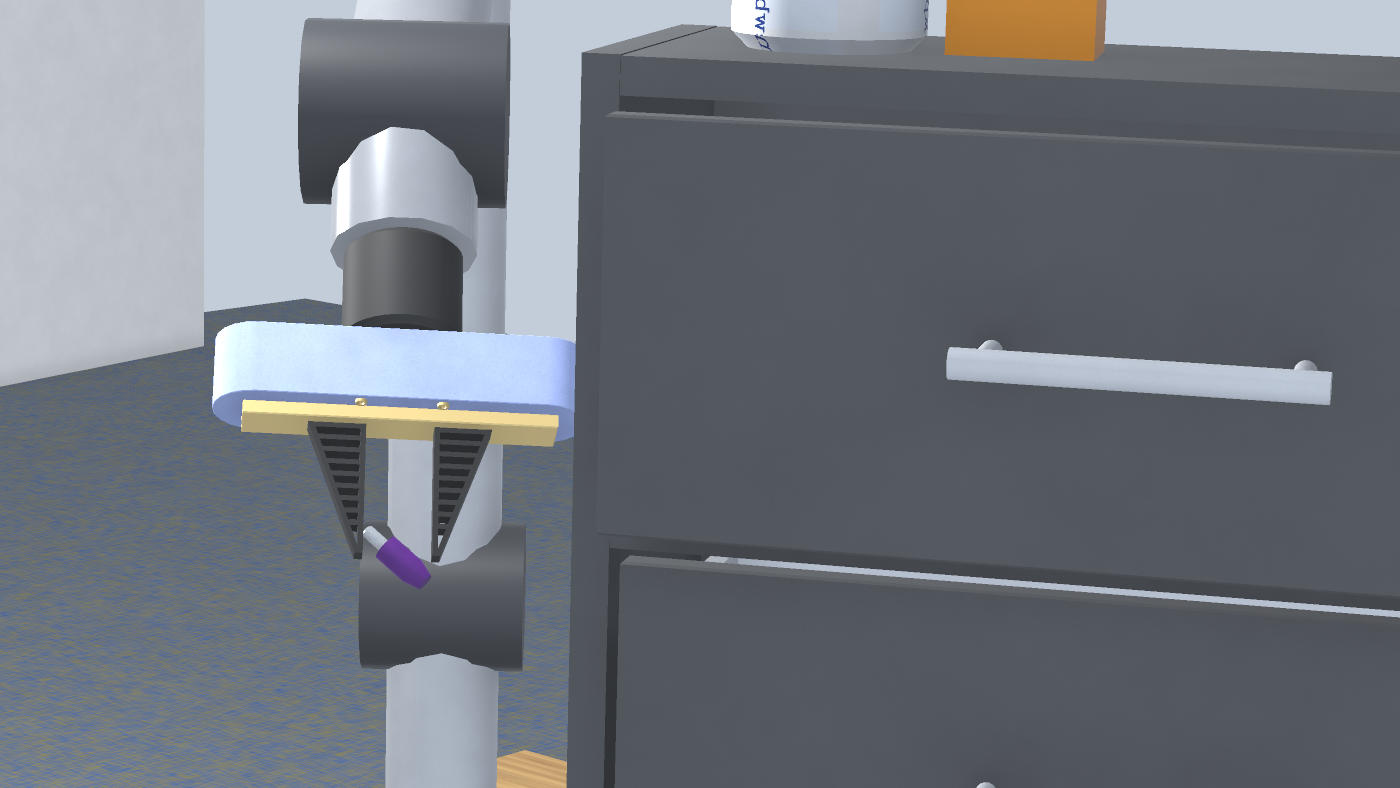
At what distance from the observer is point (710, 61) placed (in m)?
1.238

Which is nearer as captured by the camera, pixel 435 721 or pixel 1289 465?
pixel 1289 465

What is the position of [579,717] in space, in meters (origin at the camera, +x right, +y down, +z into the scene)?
(-0.045, 0.122, 1.292)

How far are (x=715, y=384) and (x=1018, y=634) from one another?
14.4 centimetres

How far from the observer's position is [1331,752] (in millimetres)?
1217

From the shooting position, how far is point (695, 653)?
1.265 m

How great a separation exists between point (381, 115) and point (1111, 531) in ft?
1.395

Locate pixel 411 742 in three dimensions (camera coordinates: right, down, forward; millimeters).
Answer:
(-158, 190, 1873)

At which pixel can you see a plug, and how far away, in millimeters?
[398,559], 1400 millimeters

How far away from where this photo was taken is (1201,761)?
1228 millimetres

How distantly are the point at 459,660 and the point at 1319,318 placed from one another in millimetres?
803

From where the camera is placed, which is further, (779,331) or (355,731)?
(355,731)

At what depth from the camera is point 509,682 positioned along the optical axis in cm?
467.1

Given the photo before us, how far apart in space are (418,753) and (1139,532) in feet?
2.522

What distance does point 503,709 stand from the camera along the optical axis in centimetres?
453.8

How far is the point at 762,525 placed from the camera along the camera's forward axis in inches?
47.78

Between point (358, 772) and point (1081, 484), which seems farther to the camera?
point (358, 772)

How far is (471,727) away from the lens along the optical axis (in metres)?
1.874
